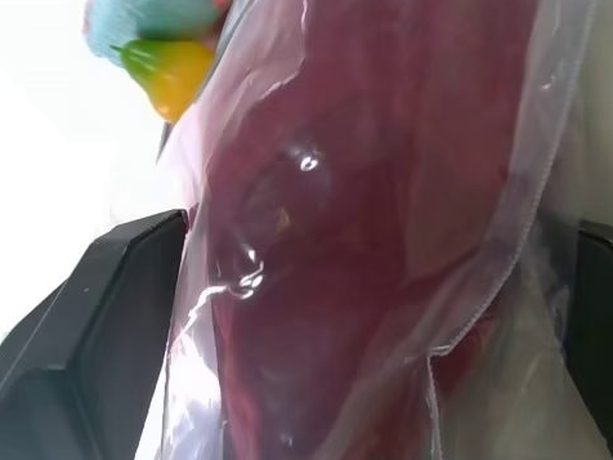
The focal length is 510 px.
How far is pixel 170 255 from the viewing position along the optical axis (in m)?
0.09

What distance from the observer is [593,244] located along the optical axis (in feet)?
0.26

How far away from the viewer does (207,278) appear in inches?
3.38

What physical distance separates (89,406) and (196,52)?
0.987ft

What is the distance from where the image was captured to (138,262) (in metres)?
0.08

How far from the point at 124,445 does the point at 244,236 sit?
3.5cm

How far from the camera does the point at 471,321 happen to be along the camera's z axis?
0.08 meters

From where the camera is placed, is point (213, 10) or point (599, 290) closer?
point (599, 290)

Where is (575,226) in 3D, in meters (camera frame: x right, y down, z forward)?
(0.043, -0.001, 0.080)

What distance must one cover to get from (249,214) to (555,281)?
5.2cm

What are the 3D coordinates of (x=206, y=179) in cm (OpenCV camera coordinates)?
(-1.7, -0.9, 8.8)

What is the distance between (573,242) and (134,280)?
0.07 metres

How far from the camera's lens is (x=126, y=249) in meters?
0.08

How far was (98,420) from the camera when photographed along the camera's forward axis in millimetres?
66

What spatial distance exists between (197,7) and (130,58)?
6.3cm

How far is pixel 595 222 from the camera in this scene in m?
0.08

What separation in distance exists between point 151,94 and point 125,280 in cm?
28.7

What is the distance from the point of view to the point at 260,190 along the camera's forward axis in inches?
3.20

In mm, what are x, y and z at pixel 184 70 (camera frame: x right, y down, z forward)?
(-79, -103, 323)

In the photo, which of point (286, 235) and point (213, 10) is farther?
point (213, 10)
